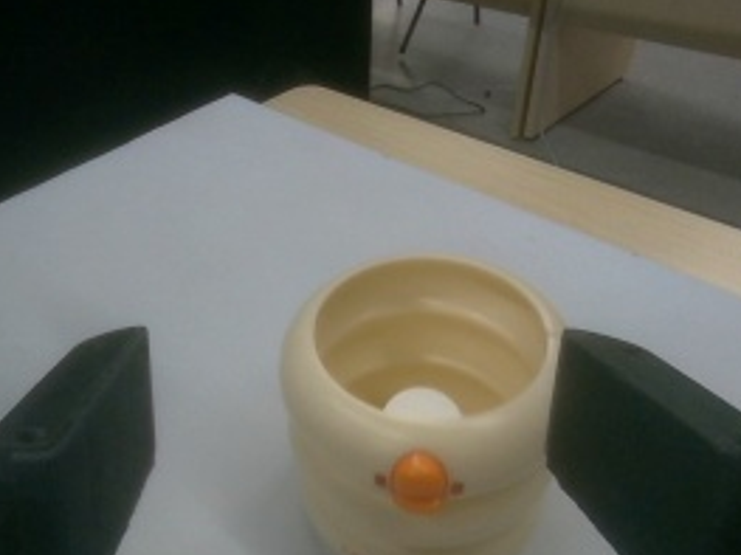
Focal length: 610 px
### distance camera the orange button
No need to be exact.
7 inches

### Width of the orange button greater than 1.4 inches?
no

